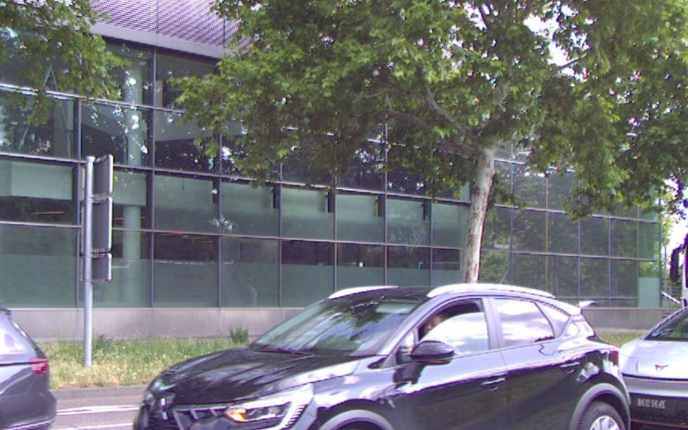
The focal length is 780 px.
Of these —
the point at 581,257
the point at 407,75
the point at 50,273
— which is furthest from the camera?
the point at 50,273

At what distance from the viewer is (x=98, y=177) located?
32913 millimetres

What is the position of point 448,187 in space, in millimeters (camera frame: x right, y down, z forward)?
(3623, -893, 29459)

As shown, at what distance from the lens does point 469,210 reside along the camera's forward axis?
4718 cm

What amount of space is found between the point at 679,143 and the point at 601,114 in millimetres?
6008

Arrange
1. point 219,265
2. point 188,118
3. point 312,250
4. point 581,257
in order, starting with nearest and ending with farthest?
point 188,118 < point 219,265 < point 581,257 < point 312,250

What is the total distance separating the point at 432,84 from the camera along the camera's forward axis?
87.4 inches

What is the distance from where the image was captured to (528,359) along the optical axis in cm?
592

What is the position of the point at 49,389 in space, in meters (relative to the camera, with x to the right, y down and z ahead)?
(-2.58, 1.47, 6.49)

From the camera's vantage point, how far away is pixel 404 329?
2.18m

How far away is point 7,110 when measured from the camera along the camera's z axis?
52.8ft

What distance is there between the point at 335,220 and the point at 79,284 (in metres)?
26.5

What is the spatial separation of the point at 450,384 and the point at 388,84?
3.42 meters

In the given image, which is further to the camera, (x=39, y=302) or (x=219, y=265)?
(x=219, y=265)

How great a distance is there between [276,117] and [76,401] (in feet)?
42.4

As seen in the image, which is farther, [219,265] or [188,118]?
[219,265]

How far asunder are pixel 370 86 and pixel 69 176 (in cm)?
3155

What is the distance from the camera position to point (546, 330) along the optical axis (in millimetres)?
6926

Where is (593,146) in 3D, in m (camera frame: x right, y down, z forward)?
(7.36, -1.93, 25.60)

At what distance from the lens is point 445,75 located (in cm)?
219

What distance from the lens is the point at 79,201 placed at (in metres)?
31.0

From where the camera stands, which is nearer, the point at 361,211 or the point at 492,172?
the point at 492,172

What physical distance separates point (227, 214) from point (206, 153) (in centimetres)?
850
